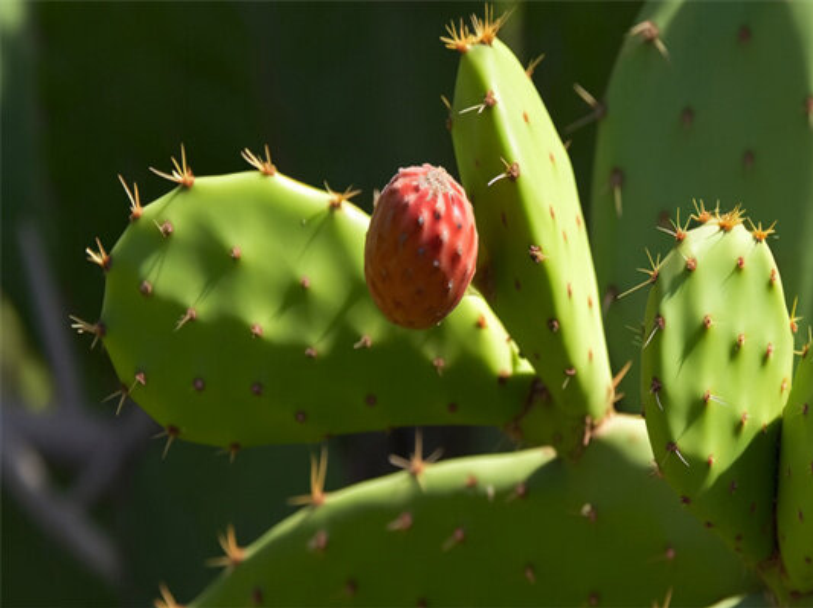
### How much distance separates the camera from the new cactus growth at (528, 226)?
93.5 centimeters

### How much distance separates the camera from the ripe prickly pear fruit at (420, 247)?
86.9 centimeters

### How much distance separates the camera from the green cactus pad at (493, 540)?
102.2 centimeters

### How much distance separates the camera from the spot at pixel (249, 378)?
96.9 centimeters

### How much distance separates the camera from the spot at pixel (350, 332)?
97.4 centimeters

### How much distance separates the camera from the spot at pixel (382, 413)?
99.3 centimeters

